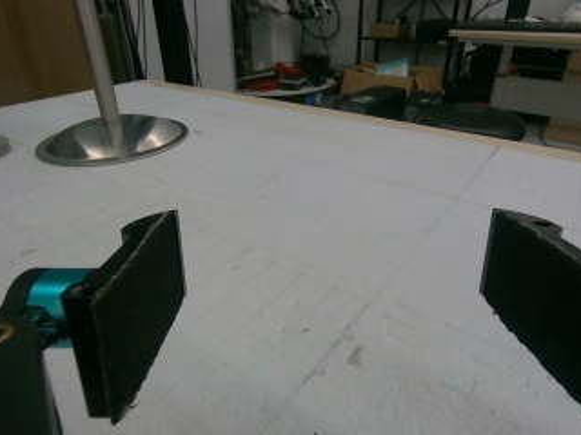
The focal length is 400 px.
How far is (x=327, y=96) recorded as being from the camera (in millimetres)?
3371

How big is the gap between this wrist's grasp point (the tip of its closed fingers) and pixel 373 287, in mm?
100

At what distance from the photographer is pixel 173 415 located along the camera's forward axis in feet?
0.470

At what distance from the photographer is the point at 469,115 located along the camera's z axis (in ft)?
3.921

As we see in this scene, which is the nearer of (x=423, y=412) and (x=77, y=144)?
(x=423, y=412)

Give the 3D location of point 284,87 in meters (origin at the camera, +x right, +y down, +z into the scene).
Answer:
(-0.050, -1.017, 3.087)

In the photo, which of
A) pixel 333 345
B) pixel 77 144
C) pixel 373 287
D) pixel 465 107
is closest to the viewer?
pixel 333 345

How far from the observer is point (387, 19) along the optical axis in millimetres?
3373

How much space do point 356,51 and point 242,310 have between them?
3.529 meters

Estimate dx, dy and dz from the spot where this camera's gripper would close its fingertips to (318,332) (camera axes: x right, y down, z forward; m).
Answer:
(0.003, 0.045, 0.064)

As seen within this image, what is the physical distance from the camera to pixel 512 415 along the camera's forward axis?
141 mm

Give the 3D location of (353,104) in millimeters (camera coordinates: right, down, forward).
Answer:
(275, -499, 1729)

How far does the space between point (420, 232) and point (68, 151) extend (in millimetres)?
327

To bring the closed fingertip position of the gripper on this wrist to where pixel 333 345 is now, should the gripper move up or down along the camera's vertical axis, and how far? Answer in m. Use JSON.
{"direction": "down", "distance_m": 0.049}

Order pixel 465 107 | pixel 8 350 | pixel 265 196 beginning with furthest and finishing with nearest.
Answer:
pixel 465 107 > pixel 265 196 > pixel 8 350

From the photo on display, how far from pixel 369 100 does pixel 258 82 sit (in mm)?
1573

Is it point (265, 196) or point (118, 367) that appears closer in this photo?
point (118, 367)

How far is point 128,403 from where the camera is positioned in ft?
0.231

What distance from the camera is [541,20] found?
143.4 centimetres

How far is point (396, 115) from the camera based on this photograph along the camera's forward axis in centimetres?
193.6

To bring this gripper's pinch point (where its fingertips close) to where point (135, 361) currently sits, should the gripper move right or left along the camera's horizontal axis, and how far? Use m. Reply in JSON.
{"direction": "left", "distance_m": 0.038}

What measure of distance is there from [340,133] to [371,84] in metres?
2.496

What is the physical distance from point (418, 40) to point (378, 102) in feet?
5.007

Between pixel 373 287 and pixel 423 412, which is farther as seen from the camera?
pixel 373 287

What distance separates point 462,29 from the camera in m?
1.415

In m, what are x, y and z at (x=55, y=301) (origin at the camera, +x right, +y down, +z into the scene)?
(-0.041, 0.015, 0.068)

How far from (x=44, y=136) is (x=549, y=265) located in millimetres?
490
